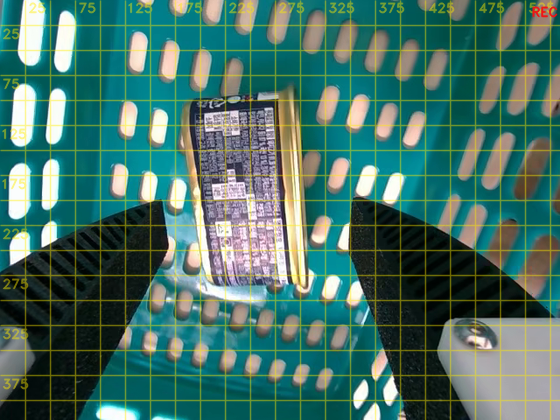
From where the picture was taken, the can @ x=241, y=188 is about 6.0 inches away.
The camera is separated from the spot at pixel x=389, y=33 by 7.3 inches.
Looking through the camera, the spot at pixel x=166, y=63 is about 7.4 inches away.
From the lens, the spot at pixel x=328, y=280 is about 8.9 inches away.
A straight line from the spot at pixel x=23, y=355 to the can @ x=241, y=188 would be 4.0 inches long.
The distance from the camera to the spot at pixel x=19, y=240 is 6.4 inches.
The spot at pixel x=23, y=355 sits 2.5 inches from the camera.
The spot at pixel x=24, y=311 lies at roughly 2.9 inches from the camera.
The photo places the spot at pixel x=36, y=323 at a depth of 2.9 inches.
